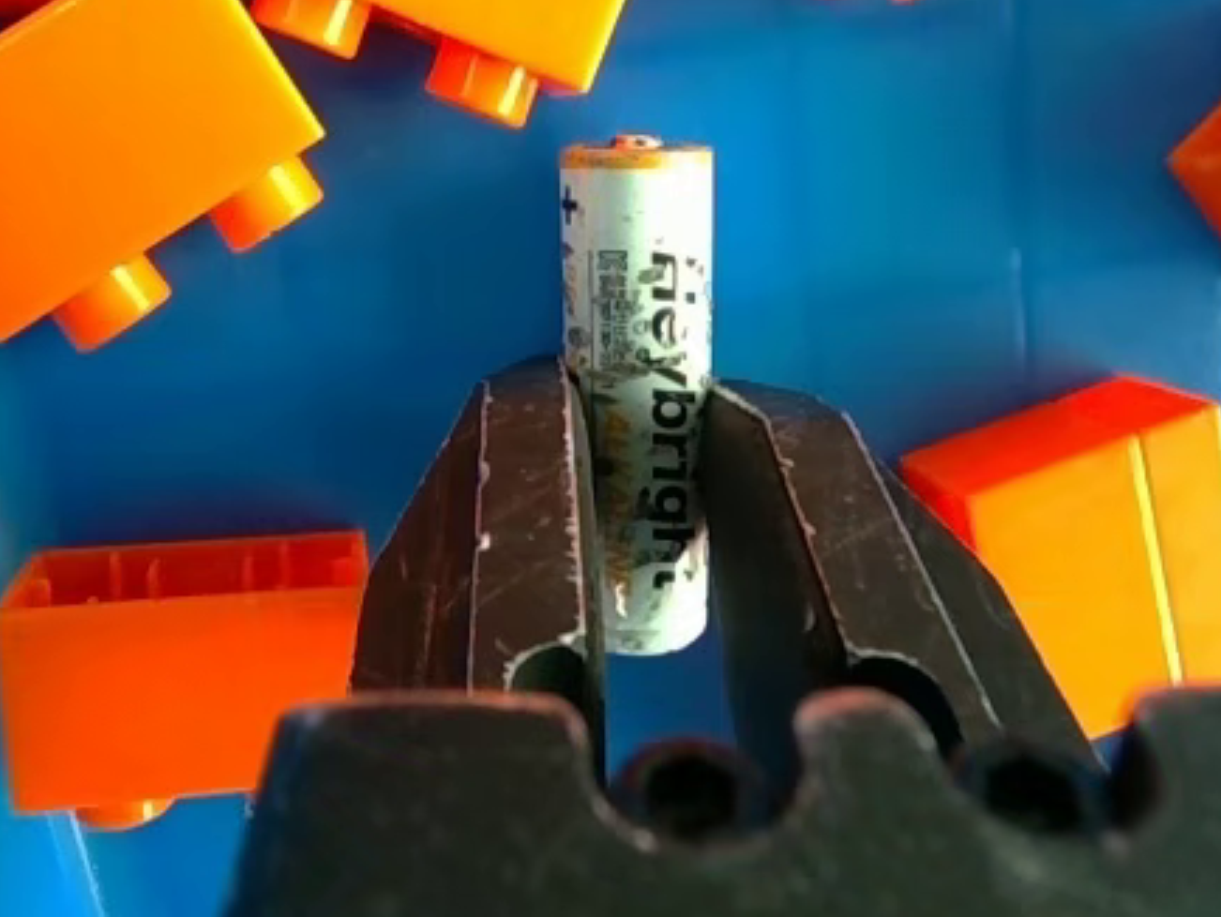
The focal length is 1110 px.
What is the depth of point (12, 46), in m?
0.092
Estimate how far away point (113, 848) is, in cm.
13.1
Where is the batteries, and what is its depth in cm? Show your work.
Pixel: (634, 369)
Edges: (637, 139), (637, 656)
Span in the image = 656 - 139 = 517 px
Real span ≈ 5.0 cm
Distance = focal length * real span / span in the image = 1110 * 5.0 / 517 = 10.7 cm
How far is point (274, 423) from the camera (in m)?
0.120
